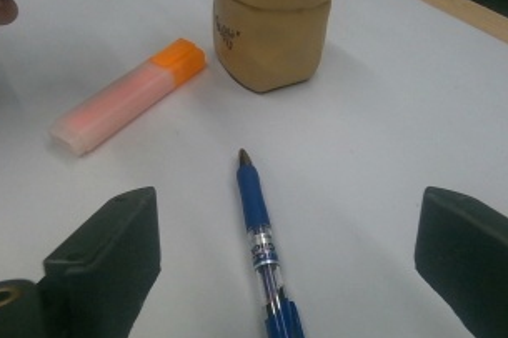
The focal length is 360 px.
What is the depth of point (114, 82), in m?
0.232
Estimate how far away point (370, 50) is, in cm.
29.9
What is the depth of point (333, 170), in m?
0.210
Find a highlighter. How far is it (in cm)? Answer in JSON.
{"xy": [84, 129], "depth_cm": 20.3}
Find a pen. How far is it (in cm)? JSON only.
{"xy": [268, 270], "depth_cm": 15.8}
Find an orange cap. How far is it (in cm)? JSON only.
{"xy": [180, 59], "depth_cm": 24.7}
